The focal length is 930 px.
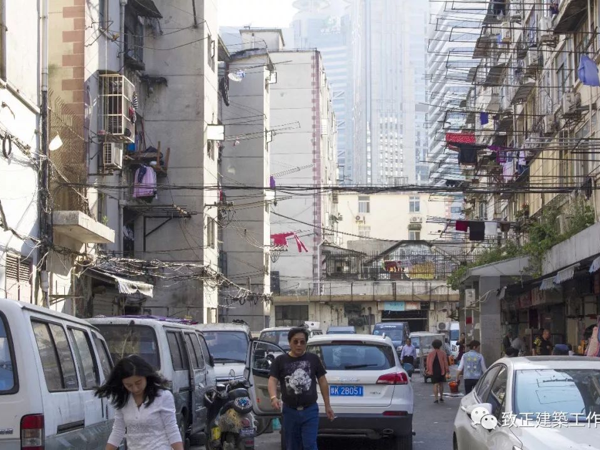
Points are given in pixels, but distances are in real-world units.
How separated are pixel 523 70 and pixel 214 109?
13.1 m

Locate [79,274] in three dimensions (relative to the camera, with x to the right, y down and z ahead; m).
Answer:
(-5.62, 1.27, 23.84)

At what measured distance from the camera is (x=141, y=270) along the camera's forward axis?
107 feet

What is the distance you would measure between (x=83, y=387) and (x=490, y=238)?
40.2m

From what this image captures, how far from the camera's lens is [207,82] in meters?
38.8

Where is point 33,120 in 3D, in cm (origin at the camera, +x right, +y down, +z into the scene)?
(-580, -228, 2034)

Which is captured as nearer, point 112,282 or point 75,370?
point 75,370

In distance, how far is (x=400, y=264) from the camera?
75468 millimetres

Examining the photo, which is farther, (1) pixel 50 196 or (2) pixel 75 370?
(1) pixel 50 196

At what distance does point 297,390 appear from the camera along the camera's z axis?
9.11 m

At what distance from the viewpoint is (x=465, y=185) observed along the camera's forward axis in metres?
29.9

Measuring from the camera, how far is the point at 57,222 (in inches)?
841

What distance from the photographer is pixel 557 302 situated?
3079 centimetres

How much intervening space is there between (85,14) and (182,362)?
16.0 metres

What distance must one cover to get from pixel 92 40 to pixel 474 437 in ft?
68.8

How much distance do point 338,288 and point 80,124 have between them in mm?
47429

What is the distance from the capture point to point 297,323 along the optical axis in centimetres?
6719

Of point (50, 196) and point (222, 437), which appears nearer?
point (222, 437)

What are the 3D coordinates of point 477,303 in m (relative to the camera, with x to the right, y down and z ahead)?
(7.27, 3.22, 38.25)

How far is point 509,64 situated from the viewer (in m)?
42.8

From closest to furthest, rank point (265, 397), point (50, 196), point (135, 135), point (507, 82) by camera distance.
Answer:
point (265, 397)
point (50, 196)
point (135, 135)
point (507, 82)

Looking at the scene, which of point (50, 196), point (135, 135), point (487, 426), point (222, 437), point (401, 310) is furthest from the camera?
point (401, 310)

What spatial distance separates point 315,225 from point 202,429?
61095 millimetres
